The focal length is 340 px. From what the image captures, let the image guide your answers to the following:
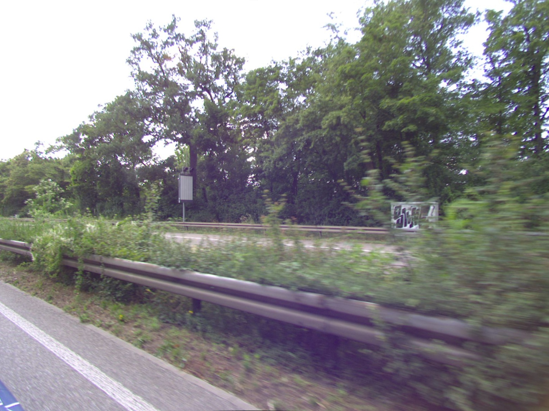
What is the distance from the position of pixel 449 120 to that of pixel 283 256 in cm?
1096

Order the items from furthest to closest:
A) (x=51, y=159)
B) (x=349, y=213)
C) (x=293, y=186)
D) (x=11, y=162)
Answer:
1. (x=11, y=162)
2. (x=51, y=159)
3. (x=293, y=186)
4. (x=349, y=213)

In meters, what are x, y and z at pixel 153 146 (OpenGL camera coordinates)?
(-10.89, 5.20, -30.25)

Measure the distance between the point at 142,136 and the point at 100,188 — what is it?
1607cm

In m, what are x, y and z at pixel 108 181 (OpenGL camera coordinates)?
(-19.19, 2.68, -38.56)

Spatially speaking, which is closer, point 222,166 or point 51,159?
point 222,166

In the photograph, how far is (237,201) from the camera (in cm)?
2788

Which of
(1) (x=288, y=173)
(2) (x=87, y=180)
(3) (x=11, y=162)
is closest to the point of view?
(1) (x=288, y=173)

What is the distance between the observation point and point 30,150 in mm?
57295

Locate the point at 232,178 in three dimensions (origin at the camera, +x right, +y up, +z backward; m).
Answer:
(-3.98, 2.47, -32.34)

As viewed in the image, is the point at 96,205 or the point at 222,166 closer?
the point at 222,166

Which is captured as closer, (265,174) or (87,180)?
(265,174)

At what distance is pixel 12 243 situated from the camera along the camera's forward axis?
854 cm

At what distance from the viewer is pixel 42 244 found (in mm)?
6615

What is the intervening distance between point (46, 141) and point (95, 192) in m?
21.1

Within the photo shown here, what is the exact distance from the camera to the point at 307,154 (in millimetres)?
20895

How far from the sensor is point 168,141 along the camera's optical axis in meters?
28.1

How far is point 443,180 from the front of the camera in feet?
61.1

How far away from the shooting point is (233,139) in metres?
25.7

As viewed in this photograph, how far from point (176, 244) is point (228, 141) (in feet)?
74.8

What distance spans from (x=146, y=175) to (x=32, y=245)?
90.1 feet

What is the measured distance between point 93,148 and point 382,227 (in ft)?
105

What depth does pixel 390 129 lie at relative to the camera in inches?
745
